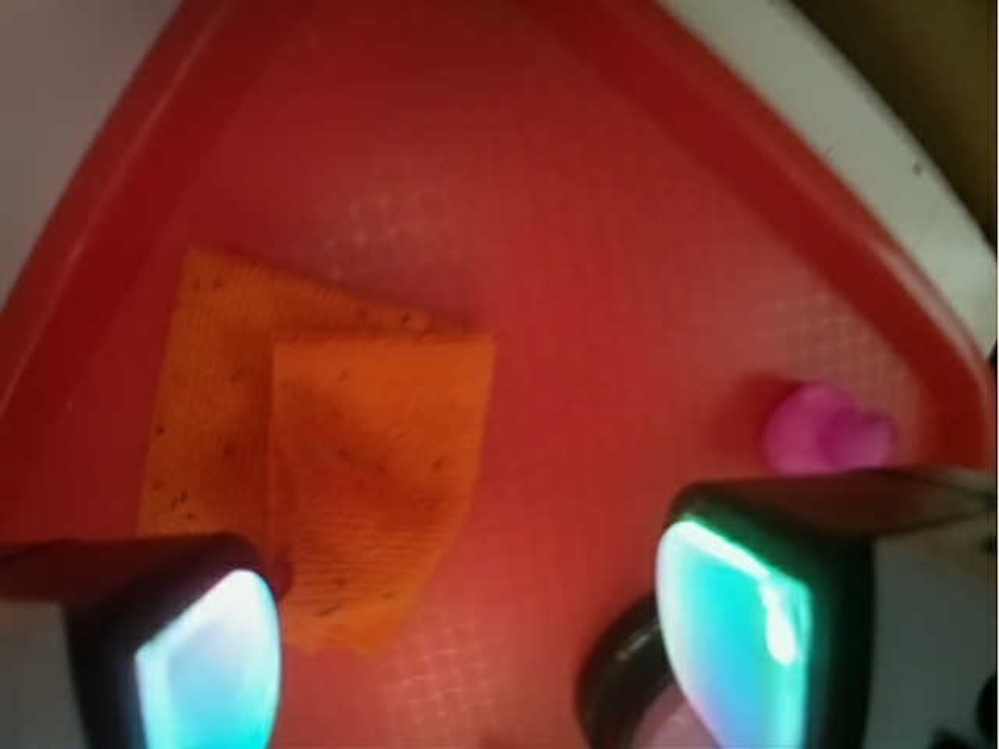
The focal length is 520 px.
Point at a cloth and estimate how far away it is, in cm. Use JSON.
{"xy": [328, 470], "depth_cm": 12.1}
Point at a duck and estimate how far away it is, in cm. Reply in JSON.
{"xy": [829, 429], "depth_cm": 14.0}
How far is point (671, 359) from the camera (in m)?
0.143
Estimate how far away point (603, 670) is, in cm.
16.0
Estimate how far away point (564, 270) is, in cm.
13.2
